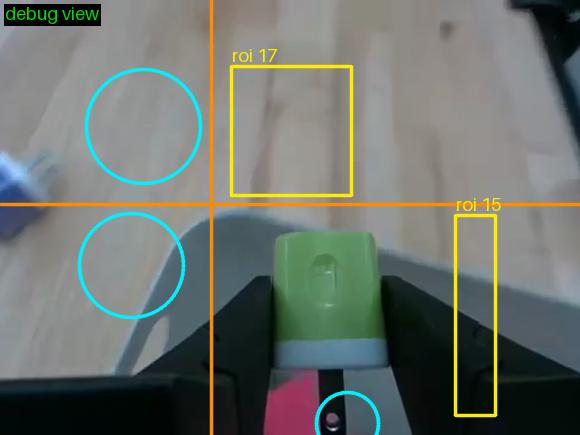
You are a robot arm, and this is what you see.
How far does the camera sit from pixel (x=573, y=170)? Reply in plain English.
Roughly 28.2 centimeters from the viewpoint.
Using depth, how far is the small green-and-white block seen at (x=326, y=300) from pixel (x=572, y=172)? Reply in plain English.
About 27.8 centimeters, straight-line.
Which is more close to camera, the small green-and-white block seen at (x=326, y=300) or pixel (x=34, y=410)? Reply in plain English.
Looks like pixel (x=34, y=410).
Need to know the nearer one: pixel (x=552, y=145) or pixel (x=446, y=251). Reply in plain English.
Pixel (x=446, y=251) is closer.
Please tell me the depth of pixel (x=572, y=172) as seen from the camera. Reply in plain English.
Maybe 28.1 centimeters.
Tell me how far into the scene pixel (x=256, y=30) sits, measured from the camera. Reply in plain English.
31.5 centimeters.
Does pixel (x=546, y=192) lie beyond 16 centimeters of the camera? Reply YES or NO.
YES
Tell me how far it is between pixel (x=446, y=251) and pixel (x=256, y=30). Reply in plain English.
Roughly 22.4 centimeters.
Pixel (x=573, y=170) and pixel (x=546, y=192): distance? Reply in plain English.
Close to 3.4 centimeters.
